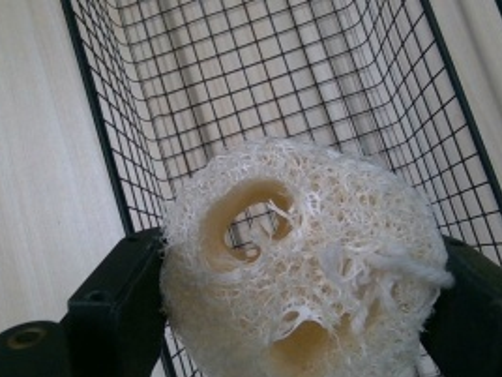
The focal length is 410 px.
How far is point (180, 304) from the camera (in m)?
0.087
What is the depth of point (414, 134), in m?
0.219
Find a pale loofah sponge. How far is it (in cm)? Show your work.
Pixel: (300, 308)
Edge pixels: (168, 219), (417, 331)
Size in pixels = √((417 − 168)² + (331 − 219)²) = 273 px
True size ≈ 5.7 cm
Depth = focal length × true size ÷ size in pixels = 410 × 5.7 ÷ 273 = 8.6 cm
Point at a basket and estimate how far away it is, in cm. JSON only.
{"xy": [212, 74], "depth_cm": 25.3}
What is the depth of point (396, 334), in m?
0.082
